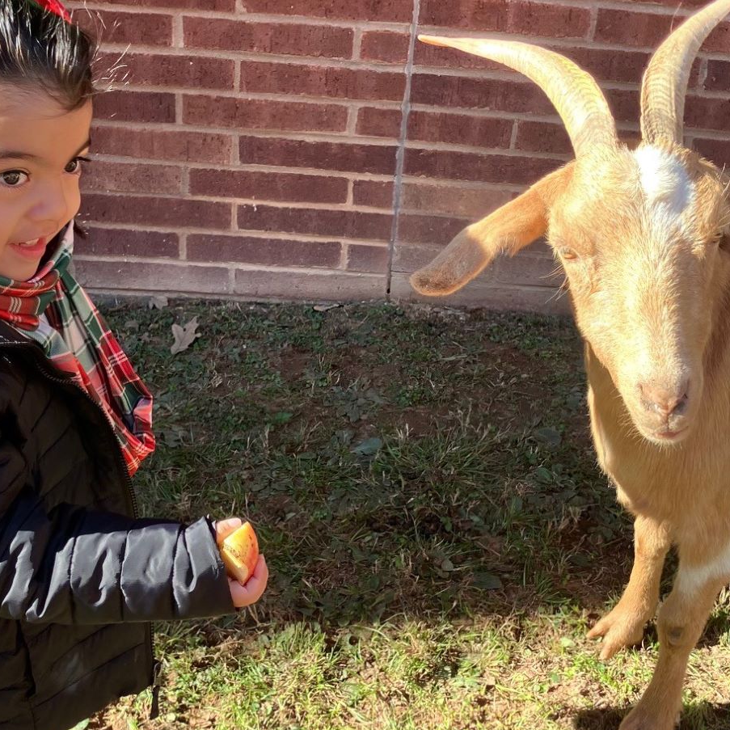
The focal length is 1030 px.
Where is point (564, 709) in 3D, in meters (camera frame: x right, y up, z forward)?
(0.58, -0.99, 2.97)

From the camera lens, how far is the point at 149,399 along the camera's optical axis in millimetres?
2191

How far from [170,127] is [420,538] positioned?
210cm

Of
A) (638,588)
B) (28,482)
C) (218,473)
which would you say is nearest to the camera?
(28,482)

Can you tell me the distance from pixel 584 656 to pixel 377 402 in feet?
4.48

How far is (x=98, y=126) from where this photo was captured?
4.36 metres

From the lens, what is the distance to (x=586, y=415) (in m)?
4.11

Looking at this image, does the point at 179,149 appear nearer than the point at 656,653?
No

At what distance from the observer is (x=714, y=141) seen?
4.45 m

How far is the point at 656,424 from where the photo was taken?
2233mm

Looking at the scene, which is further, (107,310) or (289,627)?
(107,310)

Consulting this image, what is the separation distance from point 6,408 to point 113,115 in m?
2.94

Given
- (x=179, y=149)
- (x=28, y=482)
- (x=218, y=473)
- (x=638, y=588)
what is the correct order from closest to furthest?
(x=28, y=482)
(x=638, y=588)
(x=218, y=473)
(x=179, y=149)

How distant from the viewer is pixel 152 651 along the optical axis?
7.02 feet

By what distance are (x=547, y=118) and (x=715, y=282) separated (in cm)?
209

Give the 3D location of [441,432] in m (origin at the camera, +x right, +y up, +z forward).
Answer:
(0.29, -0.26, 3.95)

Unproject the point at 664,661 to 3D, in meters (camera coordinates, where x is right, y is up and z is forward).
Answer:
(0.82, -0.81, 2.81)

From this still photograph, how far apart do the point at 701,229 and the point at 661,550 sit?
3.52ft

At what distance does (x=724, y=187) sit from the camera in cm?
246

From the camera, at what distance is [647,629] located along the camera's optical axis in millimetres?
3295

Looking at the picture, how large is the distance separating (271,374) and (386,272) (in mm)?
817

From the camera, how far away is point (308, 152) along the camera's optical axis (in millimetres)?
4472
